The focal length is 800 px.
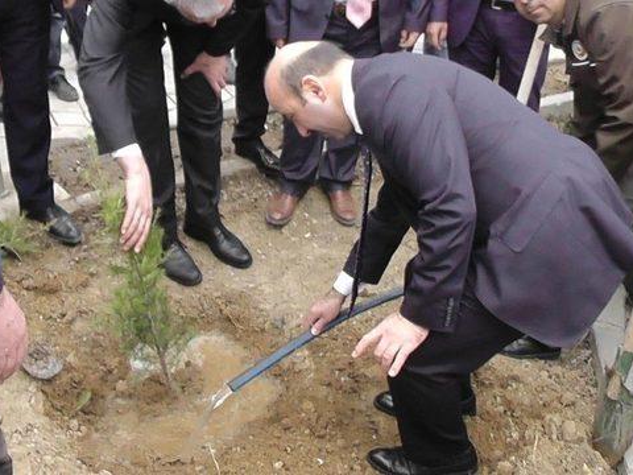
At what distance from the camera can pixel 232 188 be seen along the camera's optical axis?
4731 millimetres

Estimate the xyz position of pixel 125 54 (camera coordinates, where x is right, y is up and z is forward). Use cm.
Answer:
(-82, 78, 340)

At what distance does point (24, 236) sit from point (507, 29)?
8.87 feet

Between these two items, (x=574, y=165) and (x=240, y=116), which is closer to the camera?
(x=574, y=165)

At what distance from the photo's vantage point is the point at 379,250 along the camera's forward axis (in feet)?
10.00

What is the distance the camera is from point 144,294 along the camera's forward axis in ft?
9.84

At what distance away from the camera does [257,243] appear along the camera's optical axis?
4343 millimetres

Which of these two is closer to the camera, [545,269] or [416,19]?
[545,269]

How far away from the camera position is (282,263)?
13.8 feet

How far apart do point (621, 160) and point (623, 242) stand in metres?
0.93

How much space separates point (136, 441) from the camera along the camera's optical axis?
312 centimetres

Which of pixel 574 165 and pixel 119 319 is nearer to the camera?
pixel 574 165

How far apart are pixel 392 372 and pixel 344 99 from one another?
2.91 feet

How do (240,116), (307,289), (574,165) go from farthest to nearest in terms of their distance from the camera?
1. (240,116)
2. (307,289)
3. (574,165)

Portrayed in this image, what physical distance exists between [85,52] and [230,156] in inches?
68.2

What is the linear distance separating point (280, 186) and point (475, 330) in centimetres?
212

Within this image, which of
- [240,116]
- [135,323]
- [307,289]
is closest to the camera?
[135,323]

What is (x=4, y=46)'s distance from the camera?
11.6 ft

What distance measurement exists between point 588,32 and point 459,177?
1177 mm

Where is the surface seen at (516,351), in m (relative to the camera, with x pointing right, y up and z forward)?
(0.90, -0.51, 3.63)

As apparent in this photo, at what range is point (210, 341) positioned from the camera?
12.1 feet

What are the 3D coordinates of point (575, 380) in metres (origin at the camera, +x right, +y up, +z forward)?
(1.14, -0.63, 3.56)

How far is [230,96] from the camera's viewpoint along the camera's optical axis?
574cm
